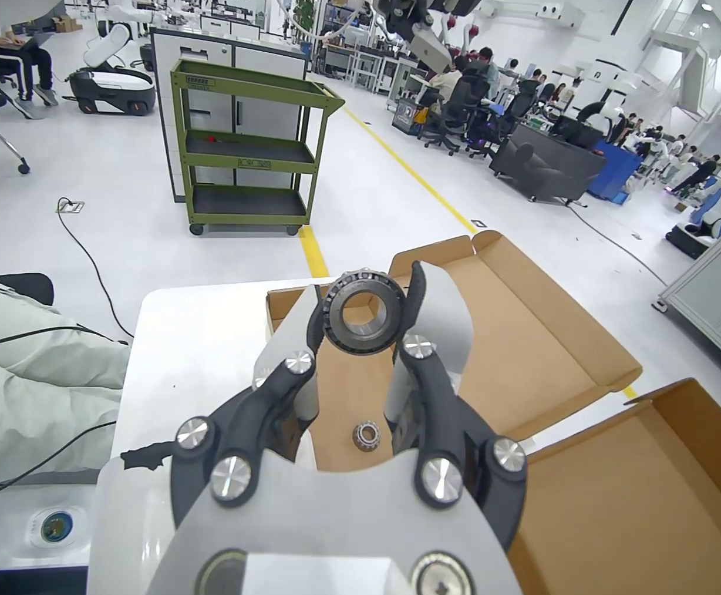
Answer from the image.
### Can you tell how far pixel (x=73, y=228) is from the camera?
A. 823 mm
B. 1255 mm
B

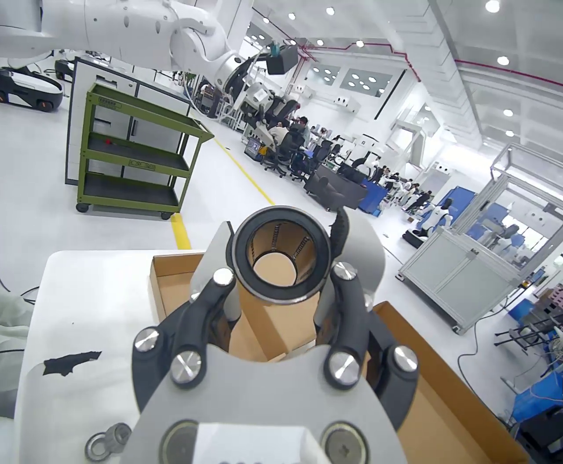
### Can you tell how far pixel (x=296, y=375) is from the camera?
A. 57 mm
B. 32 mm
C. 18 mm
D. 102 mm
A

